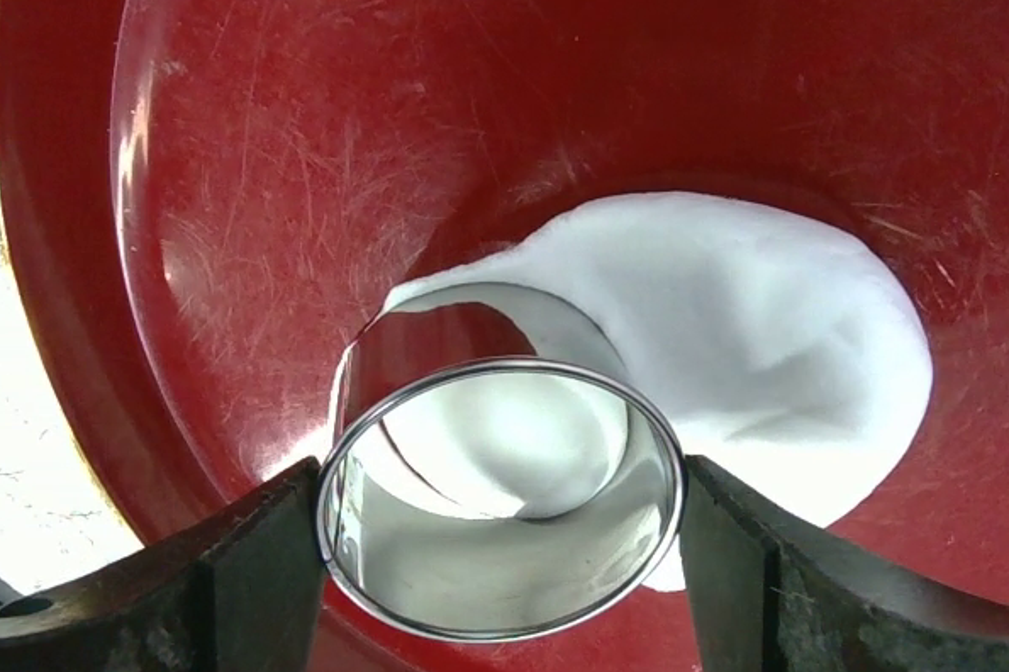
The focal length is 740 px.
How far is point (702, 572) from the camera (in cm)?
13.0
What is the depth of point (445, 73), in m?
0.147
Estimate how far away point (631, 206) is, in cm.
14.1
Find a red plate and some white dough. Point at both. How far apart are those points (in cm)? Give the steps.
Red plate: at (363, 116), depth ~ 15.4 cm
White dough: at (752, 311), depth ~ 13.9 cm
Gap in the image plane ~ 8.8 cm
Depth gap = 15.4 - 13.9 = 1.5 cm
Distance = sqrt(gap in the image plane**2 + depth gap**2) = sqrt(8.8**2 + 1.5**2) = 8.9 cm
